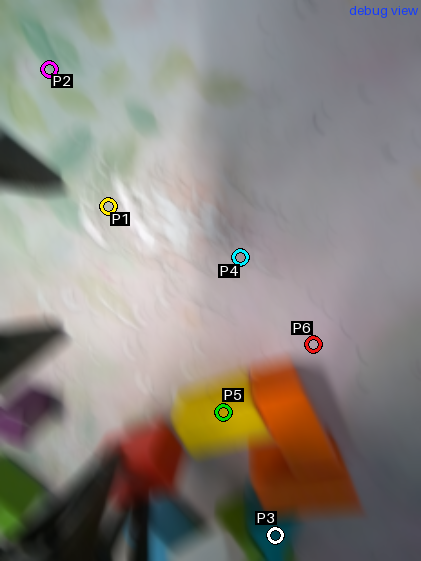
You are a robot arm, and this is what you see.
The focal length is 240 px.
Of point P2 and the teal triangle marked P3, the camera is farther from the teal triangle marked P3.
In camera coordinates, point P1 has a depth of 17 cm.
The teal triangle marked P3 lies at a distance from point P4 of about 20 cm.
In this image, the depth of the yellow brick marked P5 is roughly 17 cm.
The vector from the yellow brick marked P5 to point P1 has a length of 17 cm.
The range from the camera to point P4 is 17 cm.
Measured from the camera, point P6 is 18 cm away.
